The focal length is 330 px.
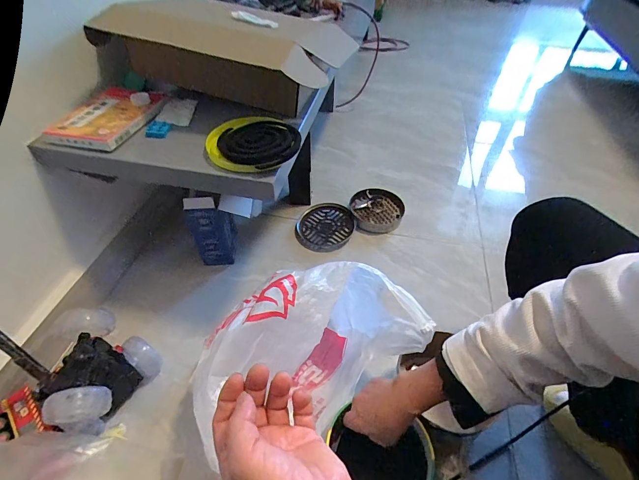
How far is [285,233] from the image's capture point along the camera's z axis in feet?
2.658

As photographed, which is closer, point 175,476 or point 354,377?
point 175,476

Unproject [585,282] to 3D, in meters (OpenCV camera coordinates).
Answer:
(0.220, 0.035, 0.277)

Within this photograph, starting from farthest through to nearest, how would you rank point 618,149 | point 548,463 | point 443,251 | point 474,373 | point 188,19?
point 618,149 → point 443,251 → point 188,19 → point 548,463 → point 474,373

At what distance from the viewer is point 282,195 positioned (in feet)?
2.805

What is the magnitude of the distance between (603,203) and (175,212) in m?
1.430

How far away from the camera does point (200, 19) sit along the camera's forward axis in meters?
0.628

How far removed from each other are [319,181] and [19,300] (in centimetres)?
69.5

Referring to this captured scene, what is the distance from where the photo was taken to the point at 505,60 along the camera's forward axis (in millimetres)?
1925

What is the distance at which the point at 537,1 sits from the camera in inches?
75.05

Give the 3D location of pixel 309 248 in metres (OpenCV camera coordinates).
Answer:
(-0.023, 0.021, 0.800)

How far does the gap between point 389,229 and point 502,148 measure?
2108 millimetres

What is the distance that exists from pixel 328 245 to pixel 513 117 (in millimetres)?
2244

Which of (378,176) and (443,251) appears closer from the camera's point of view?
(443,251)

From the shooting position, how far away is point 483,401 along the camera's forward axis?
32.9 centimetres

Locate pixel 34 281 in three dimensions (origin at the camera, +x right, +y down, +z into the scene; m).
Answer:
(-0.512, 0.075, 0.600)

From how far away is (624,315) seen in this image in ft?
0.795

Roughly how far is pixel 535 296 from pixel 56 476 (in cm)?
55.5

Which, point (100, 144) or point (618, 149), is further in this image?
point (618, 149)

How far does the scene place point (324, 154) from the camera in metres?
1.033

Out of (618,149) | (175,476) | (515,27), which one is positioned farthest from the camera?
(515,27)

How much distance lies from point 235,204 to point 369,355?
36.2 cm

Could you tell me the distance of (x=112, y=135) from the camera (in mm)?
513
